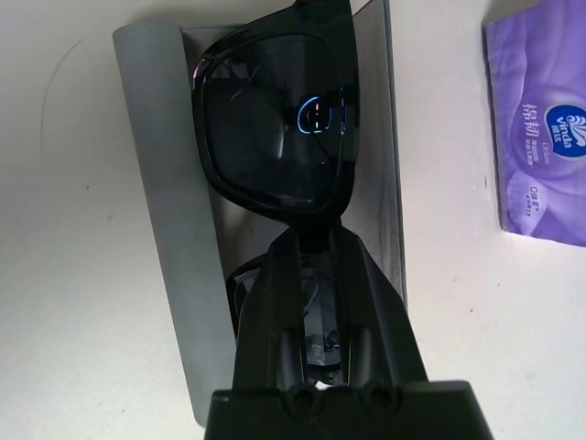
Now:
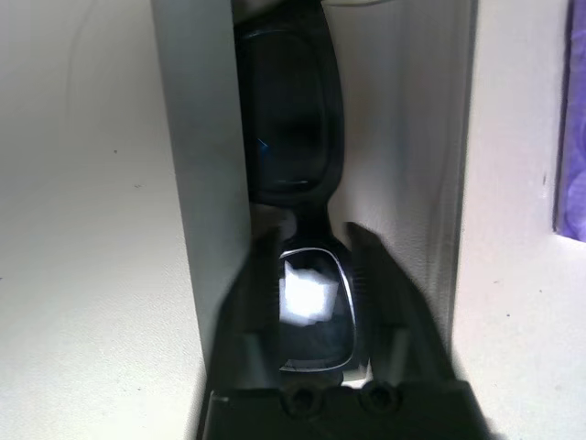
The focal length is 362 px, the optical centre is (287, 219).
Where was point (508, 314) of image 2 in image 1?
[471, 310]
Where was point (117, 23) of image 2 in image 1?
[83, 75]
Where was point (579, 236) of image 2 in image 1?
[521, 231]
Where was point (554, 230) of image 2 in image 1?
[501, 228]
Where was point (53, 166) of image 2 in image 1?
[30, 204]
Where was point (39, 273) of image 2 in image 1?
[21, 305]
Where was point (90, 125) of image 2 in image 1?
[63, 165]
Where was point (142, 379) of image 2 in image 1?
[125, 401]
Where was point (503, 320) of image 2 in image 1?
[467, 315]
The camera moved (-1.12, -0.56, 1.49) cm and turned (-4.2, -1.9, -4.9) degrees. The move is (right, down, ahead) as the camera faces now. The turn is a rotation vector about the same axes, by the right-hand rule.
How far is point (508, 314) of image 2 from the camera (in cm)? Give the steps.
In image 1: (471, 310)
Lens distortion: small
Without the rotation = (471, 310) rotated by (4.2, 1.9, 4.9) degrees = (476, 299)
Shift in x = 476 - 508 = -32 px
Pixels from centre = 476 - 287 = 189 px
Depth = (focal length · move right - pixels from centre · move ahead) / shift = (362 · (-1.12) - 189 · 1.49) / (-32) = (-405.44 - 281.61) / (-32) = -687.05 / (-32) = 21.5 cm
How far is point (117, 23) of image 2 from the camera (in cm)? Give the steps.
In image 1: (83, 75)
Lens distortion: small
Without the rotation = (83, 75) rotated by (4.2, 1.9, 4.9) degrees = (106, 29)
Shift in x = 106 - 117 = -11 px
Pixels from centre = 106 - 287 = -181 px
Depth = (focal length · move right - pixels from centre · move ahead) / shift = (362 · (-1.12) - (-181) · 1.49) / (-11) = (-405.44 - (-269.69)) / (-11) = -135.75 / (-11) = 12.3 cm
